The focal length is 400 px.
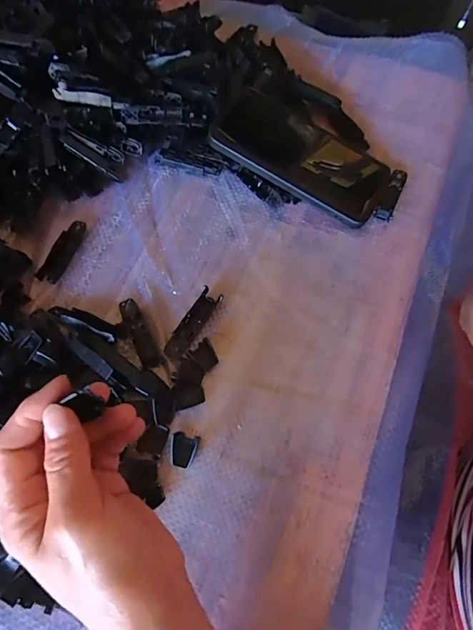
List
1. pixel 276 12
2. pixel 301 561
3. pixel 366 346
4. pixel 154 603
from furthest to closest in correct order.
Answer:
pixel 276 12, pixel 366 346, pixel 301 561, pixel 154 603

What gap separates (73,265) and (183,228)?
0.103 m

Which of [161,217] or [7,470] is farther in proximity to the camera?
[161,217]

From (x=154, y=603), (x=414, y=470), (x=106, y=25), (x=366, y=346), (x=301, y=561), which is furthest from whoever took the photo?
(x=106, y=25)

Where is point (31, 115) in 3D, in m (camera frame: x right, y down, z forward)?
(-0.182, -0.177, 0.352)

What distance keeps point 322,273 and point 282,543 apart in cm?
21.0

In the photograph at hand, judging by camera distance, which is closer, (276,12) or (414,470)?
(414,470)

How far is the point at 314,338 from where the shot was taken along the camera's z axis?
0.323 metres

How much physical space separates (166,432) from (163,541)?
94 mm

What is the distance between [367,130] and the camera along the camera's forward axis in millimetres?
412

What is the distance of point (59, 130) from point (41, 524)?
0.325 metres

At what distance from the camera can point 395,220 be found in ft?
1.203

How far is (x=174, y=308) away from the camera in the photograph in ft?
1.091

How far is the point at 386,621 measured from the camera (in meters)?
0.311

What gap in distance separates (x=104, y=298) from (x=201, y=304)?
0.084 metres

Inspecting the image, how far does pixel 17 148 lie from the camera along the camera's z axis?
372mm

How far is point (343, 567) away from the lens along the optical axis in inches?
10.02

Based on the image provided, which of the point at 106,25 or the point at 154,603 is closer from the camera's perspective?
the point at 154,603

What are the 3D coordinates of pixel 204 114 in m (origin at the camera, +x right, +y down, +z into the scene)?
(-0.030, -0.192, 0.380)

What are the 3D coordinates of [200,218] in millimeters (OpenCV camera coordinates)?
(-34, -91, 375)

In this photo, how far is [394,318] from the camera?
329 mm

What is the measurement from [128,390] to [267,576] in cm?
15.4

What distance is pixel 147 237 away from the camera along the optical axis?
36.2 cm
